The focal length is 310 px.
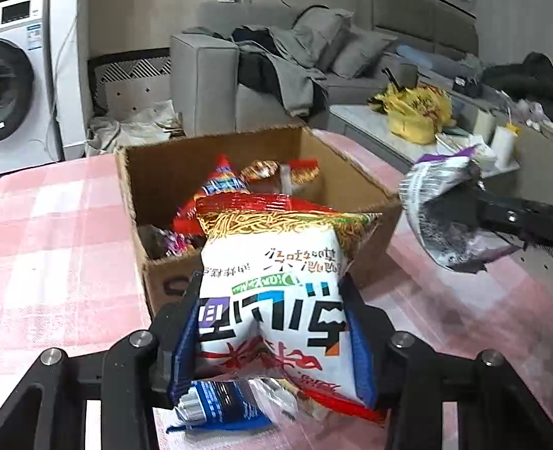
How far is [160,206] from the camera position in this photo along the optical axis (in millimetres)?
401

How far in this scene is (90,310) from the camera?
1.026 ft

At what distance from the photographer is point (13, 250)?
34.9 cm

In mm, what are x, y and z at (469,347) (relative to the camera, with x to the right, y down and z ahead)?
(241, 159, 322)

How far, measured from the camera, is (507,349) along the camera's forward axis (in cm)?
31.4

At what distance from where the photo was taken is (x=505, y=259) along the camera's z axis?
46.3cm

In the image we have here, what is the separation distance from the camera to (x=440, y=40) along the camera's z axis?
3208mm

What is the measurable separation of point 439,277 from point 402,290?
7.5 centimetres

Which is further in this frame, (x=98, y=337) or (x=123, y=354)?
(x=98, y=337)

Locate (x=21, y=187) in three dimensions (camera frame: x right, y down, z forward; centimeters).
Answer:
(-50.0, -6.0, 46.5)

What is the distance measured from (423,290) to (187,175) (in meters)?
0.357

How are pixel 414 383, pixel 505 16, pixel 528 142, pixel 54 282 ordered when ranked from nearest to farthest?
pixel 414 383 → pixel 54 282 → pixel 528 142 → pixel 505 16

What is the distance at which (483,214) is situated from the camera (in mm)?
161

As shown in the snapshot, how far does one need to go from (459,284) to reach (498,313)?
7.8cm

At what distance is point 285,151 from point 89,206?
33.1cm

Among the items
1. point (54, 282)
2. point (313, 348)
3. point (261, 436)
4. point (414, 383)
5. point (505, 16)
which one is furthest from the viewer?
point (505, 16)

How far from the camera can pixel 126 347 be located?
7.7cm

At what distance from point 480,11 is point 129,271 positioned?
5.399 metres

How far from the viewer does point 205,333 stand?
9.5cm

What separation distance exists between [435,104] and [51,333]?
1.722 m

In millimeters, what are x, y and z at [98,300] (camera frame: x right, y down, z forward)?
(-210, 94, 326)

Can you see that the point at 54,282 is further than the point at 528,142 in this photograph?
No

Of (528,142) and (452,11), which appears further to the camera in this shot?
(452,11)
